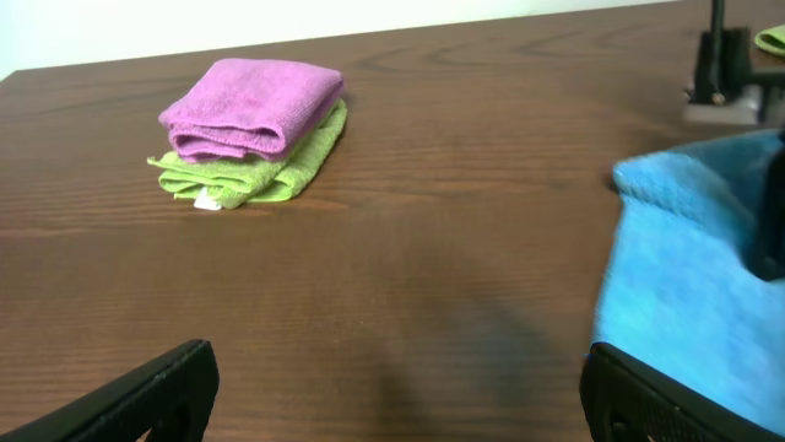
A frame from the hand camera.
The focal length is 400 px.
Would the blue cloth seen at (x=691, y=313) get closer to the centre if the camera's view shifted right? yes
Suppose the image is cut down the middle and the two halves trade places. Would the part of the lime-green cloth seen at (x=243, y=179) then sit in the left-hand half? no
